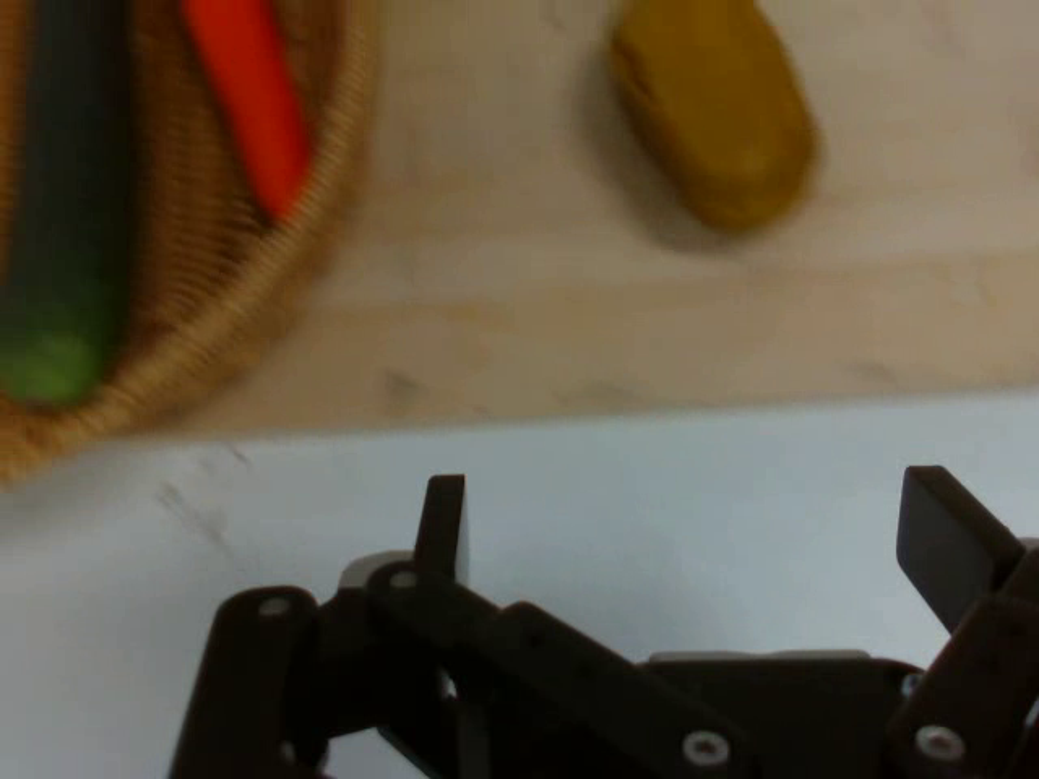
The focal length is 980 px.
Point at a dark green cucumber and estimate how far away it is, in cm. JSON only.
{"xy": [65, 213], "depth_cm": 33.0}
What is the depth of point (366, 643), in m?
0.13
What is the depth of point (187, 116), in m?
0.39
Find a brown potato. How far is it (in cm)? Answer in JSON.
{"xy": [713, 107], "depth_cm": 32.5}
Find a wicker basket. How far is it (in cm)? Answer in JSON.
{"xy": [226, 307], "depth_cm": 32.2}
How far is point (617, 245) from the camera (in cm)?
36.1
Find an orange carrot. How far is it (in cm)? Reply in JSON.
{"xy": [254, 96], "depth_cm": 36.3}
